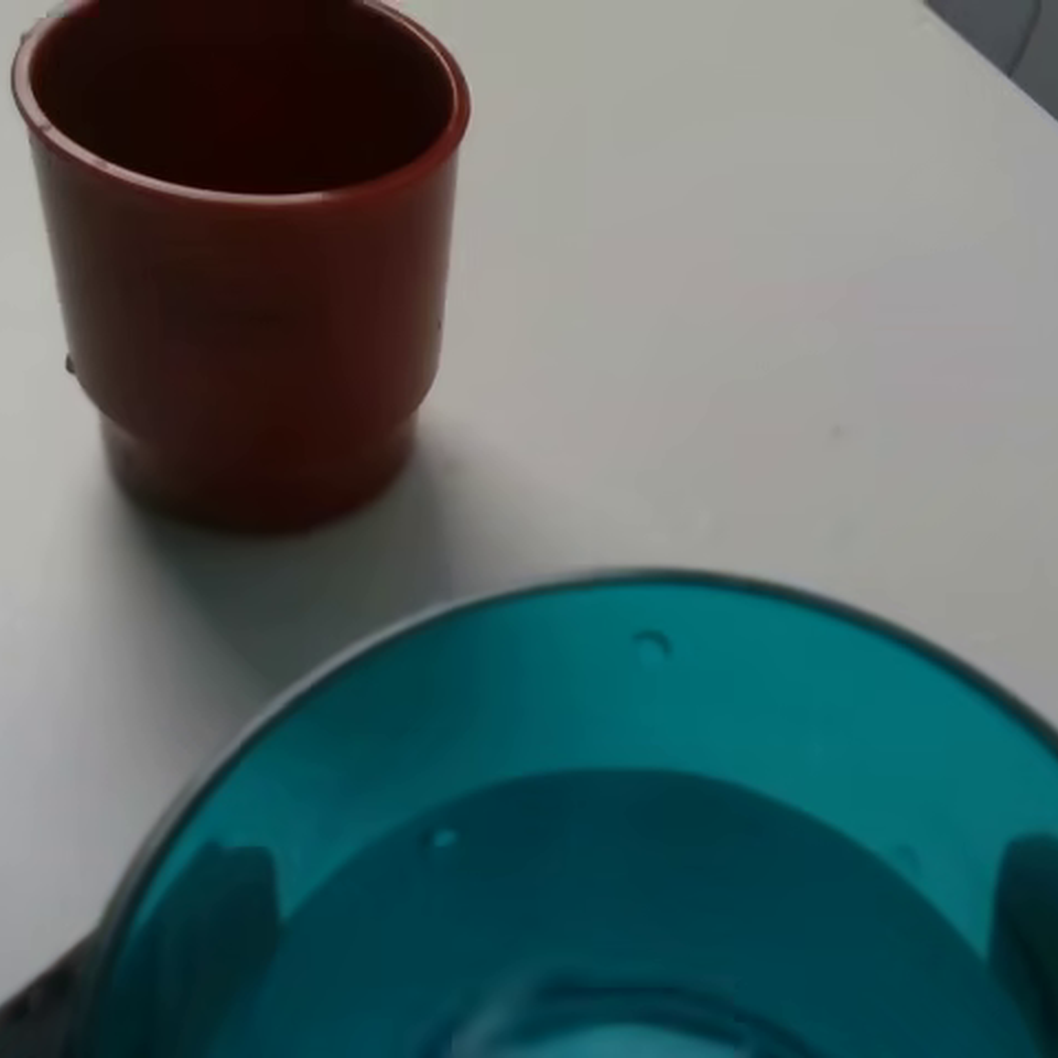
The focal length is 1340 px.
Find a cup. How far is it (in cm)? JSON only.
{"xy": [247, 155], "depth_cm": 29.6}
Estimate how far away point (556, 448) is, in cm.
32.3
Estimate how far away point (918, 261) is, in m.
0.392
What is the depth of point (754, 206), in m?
0.397
